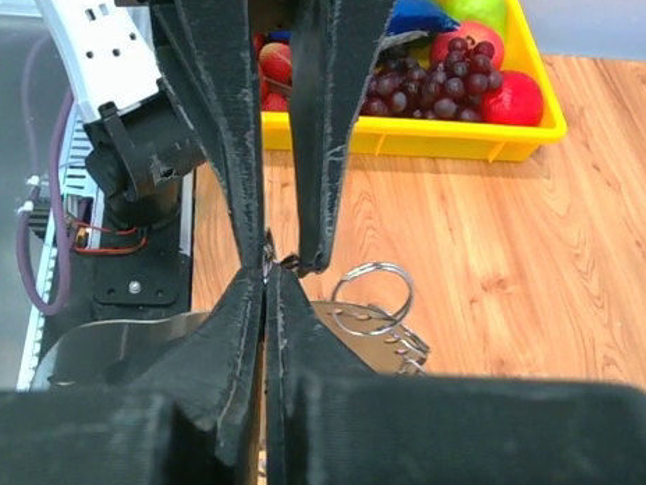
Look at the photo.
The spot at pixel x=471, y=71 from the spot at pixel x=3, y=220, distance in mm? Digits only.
466
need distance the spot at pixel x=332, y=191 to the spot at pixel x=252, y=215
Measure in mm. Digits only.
21
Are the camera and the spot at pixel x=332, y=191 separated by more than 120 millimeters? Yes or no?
yes
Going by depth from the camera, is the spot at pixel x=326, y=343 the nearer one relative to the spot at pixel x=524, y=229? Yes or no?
yes
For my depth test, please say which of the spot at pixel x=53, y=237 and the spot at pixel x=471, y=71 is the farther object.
spot at pixel x=471, y=71
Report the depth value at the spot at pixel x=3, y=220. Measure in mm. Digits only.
512
